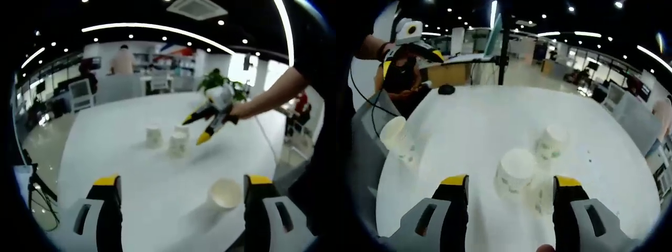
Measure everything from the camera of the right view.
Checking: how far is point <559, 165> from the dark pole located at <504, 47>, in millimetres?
Roughly 666 mm.
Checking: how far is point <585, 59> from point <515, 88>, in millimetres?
Roughly 5264 mm.
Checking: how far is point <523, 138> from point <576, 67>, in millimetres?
Roughly 5392 mm.
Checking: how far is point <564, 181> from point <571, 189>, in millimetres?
Roughly 14 mm.
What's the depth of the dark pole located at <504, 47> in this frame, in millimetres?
I'd say 542 mm.
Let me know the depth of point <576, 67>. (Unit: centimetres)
That's 381.8 cm.
